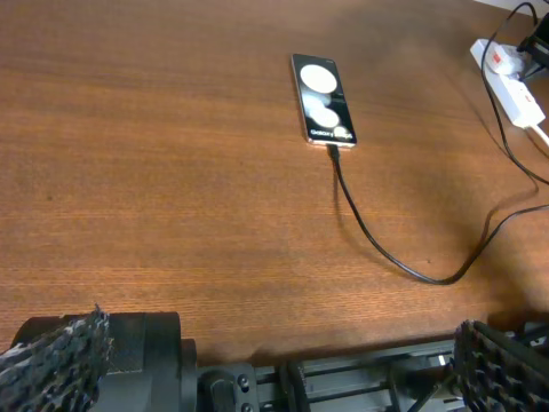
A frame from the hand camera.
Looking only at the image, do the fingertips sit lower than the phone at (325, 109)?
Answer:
yes
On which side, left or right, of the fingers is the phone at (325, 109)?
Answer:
right
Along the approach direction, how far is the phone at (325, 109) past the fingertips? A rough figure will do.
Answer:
45 centimetres
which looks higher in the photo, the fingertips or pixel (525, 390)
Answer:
the fingertips
